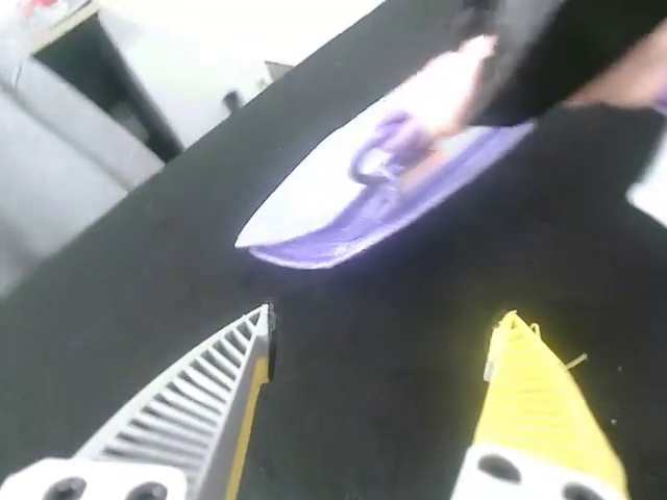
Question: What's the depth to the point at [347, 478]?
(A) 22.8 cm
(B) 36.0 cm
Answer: (A) 22.8 cm

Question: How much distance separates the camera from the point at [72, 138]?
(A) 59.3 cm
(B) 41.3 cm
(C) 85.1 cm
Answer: (A) 59.3 cm

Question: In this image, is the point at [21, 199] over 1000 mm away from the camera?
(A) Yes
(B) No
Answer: (B) No

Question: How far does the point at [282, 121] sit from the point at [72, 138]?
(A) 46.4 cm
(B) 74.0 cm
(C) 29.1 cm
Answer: (C) 29.1 cm

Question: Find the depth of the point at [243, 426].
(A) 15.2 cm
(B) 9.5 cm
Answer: (B) 9.5 cm

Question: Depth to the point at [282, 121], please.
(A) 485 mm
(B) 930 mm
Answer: (A) 485 mm

